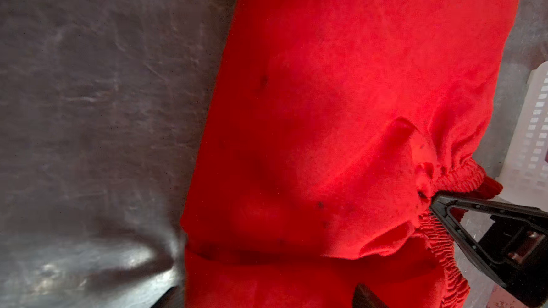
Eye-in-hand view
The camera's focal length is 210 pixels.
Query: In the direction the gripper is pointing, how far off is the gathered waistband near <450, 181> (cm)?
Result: Approx. 10.9 centimetres.
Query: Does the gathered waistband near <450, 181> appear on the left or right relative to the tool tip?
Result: Right!
